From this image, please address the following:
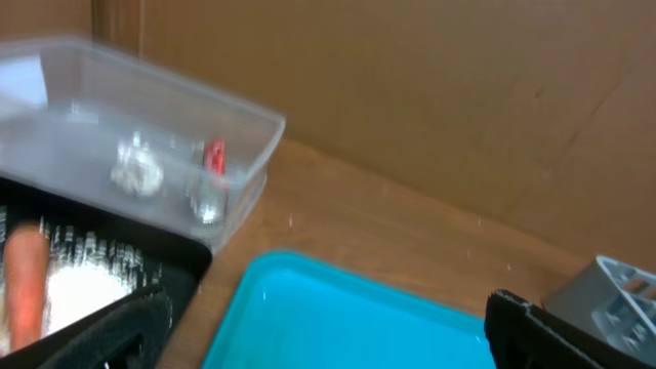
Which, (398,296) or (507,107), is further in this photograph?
(507,107)

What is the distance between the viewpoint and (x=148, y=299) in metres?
0.085

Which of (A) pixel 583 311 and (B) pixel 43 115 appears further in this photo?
(A) pixel 583 311

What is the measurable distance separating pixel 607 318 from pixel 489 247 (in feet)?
0.630

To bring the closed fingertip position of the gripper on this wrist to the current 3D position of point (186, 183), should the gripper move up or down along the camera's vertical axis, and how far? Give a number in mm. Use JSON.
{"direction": "up", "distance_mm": 35}

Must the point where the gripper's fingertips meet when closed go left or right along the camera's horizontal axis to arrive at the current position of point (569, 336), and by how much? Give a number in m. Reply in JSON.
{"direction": "right", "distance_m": 0.050}

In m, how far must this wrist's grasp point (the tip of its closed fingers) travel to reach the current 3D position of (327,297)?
0.285

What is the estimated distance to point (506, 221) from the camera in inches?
26.48

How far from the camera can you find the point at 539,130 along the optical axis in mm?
576

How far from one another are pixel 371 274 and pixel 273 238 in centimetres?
13.3

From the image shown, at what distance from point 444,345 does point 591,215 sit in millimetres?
481

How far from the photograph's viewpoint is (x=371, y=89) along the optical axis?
0.590 metres

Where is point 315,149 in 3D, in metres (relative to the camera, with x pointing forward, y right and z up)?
(0.656, -0.027, 0.071)

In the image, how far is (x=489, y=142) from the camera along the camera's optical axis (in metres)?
0.600

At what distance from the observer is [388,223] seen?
20.91 inches

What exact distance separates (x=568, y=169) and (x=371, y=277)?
44.7 cm

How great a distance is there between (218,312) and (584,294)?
0.467 meters

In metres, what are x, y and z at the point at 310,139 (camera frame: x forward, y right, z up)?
(0.657, -0.037, 0.090)

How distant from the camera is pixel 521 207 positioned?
652 millimetres

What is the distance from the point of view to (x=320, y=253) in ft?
1.387

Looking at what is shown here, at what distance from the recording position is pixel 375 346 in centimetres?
33.7

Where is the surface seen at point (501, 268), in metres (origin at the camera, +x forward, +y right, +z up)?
(0.541, 0.282, -0.135)

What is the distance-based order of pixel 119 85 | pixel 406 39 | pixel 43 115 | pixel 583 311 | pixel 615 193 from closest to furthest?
pixel 43 115 → pixel 583 311 → pixel 119 85 → pixel 406 39 → pixel 615 193

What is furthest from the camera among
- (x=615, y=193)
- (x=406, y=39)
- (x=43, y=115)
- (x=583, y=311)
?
(x=615, y=193)

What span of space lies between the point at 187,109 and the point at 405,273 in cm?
38.2

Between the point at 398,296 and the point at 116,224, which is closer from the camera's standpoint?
the point at 116,224

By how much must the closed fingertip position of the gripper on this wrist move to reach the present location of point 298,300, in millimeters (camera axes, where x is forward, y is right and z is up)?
(254, -31, -87)
